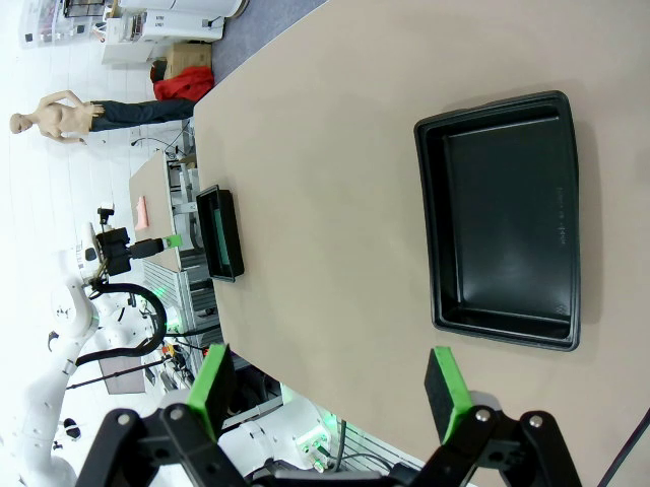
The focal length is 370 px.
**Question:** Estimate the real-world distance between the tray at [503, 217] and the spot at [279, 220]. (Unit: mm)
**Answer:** Best guess: 355 mm.

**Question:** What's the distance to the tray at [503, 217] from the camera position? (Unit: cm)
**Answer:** 28 cm.

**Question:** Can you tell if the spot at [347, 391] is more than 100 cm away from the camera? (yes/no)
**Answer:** No

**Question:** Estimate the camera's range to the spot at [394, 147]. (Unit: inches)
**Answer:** Approximately 14 in.

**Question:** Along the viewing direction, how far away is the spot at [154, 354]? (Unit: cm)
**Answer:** 226 cm from the camera.

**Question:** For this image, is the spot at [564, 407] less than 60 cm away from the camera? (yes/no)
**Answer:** Yes

